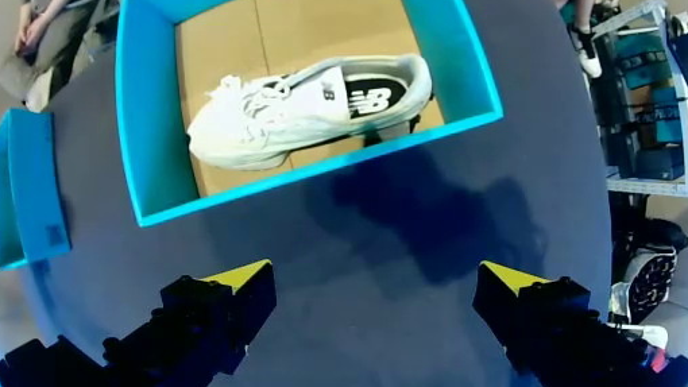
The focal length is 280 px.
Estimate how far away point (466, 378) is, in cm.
38.4
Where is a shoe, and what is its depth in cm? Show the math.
Location: (312, 109)
Edges: (302, 69), (316, 145)
Apparent span = sqrt((316 - 302)^2 + (145 - 69)^2) = 77 px
Actual span: about 7.7 cm
Distance = focal length * actual span / apparent span = 280 * 7.7 / 77 = 28.0 cm
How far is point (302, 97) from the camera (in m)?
0.26
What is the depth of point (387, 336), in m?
0.37
